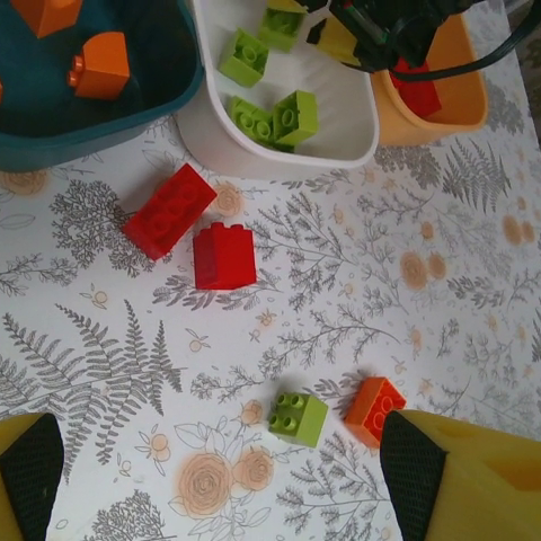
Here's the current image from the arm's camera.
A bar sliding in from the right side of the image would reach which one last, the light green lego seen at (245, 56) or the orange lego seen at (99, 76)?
The orange lego

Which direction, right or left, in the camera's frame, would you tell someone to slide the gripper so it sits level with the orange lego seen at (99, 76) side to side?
Left

